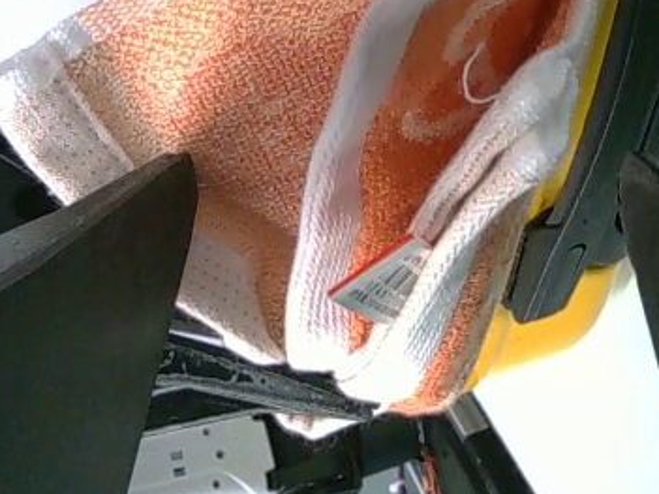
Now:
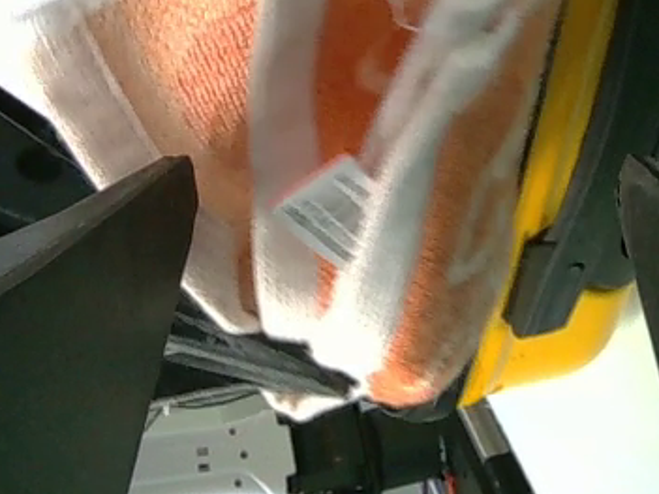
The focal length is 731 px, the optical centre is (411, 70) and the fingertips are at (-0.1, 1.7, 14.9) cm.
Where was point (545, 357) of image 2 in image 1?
[541, 338]
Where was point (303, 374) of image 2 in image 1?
[329, 404]
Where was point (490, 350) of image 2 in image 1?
[491, 336]
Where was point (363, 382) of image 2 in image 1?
[385, 405]
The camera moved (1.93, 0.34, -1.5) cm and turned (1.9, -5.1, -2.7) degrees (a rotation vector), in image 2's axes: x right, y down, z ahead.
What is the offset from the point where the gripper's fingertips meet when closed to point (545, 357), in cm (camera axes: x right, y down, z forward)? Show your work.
Match in image 1: (541, 338)
Lens distortion: small
Corrected for the turn = (541, 338) rotated by (-1.9, 5.1, 2.7) degrees = (598, 379)
Shift in x = 598 - 545 = 53 px
Pixels from centre = 598 - 411 = 187 px
Depth = (focal length * move right - pixels from centre * move ahead) / shift = (731 * 1.93 - 187 * (-1.5)) / 53 = (1410.83 - (-280.5)) / 53 = 1691.33 / 53 = 31.9 cm
Right of the camera: about 5.9 cm
Down from the camera: about 12.8 cm
Offset = (right, down, depth) - fingertips = (5.9, 12.8, 31.9) - (-0.1, 1.7, 14.9) = (6.0, 11.1, 17.0) cm
Between the fingers? no
